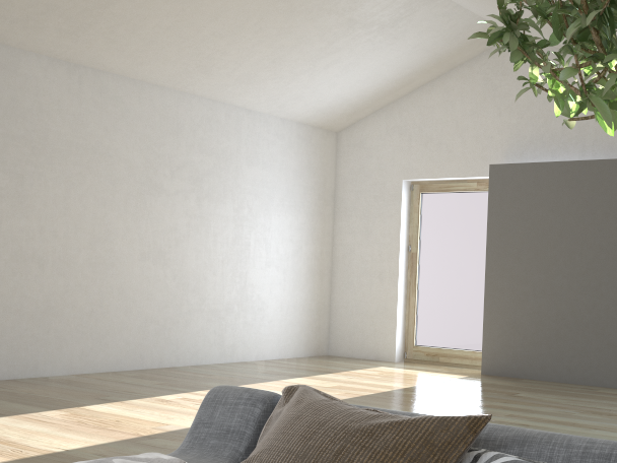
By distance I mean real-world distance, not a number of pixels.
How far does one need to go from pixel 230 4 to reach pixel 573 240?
404cm

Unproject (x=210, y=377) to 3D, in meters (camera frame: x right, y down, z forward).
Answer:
(-0.90, 1.35, 8.30)

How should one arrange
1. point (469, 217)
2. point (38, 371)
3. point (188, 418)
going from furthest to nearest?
point (469, 217) > point (38, 371) > point (188, 418)

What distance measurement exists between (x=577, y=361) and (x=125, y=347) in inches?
175

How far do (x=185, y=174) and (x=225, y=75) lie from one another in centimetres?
107

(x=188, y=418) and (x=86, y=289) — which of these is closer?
(x=188, y=418)

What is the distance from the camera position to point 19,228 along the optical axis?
303 inches

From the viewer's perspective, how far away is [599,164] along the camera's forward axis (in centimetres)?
885

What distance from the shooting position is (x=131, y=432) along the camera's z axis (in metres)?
5.34

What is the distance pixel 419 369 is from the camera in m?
9.80

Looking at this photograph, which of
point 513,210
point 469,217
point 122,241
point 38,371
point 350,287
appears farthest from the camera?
point 350,287

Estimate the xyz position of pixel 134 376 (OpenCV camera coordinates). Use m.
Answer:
(-1.57, 1.31, 8.17)

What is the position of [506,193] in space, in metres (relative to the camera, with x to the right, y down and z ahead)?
(2.09, -0.40, 9.44)

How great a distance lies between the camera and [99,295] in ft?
27.4

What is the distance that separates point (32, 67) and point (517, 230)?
4.95 m

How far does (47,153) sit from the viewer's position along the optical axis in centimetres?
792

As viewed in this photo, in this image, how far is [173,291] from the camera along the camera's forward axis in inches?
357

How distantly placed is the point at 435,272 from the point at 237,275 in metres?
2.36

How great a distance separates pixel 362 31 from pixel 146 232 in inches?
113

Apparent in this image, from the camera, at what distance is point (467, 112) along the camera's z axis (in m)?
10.2

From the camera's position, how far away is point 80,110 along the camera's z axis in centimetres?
821

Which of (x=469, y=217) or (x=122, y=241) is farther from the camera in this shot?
(x=469, y=217)

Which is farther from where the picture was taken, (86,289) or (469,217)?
(469,217)
